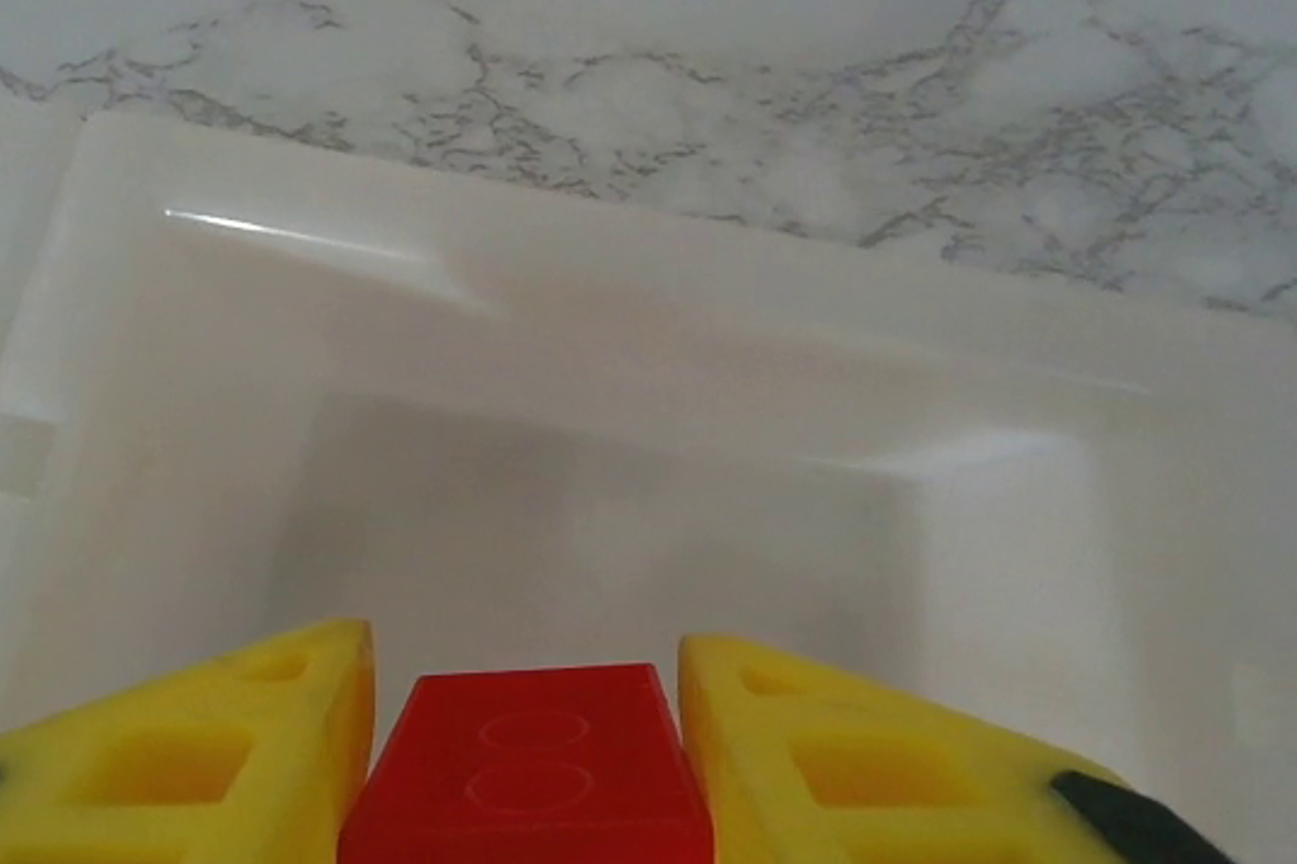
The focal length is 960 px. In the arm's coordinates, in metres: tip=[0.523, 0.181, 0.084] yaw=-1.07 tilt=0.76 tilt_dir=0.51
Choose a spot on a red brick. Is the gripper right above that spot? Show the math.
Red brick: at (523, 797)
Where the gripper would land: (528, 676)
Error right in the image ~ 0.000 m
Error up in the image ~ -0.009 m
Image right, in the arm's axes = (cos(yaw), sin(yaw)) = (cos(-1.07), sin(-1.07)) = (0.480, -0.877)
Image up, in the arm's axes = (-sin(yaw), cos(yaw)) = (0.877, 0.480)
Move = error right * image right + error up * image up = 0.000 * (0.480, -0.877) + (-0.009) * (0.877, 0.480) = (-0.008, -0.004) m
Goal = tip + move = (0.523, 0.181) + (-0.008, -0.004) = (0.515, 0.177) m
Distance to move = sqrt((-0.008)**2 + (-0.004)**2) = 0.009 m
Lined up (within 0.02 m)? 0.009 < 0.02, so yes
